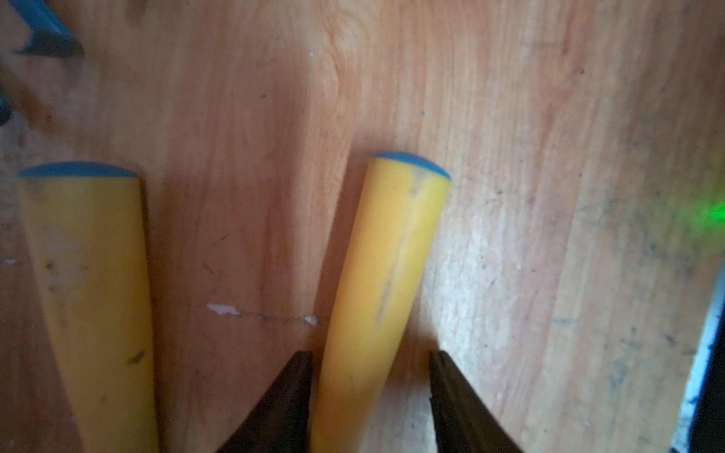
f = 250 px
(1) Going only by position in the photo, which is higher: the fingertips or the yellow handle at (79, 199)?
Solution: the yellow handle at (79, 199)
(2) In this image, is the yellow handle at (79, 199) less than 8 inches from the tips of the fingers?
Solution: yes
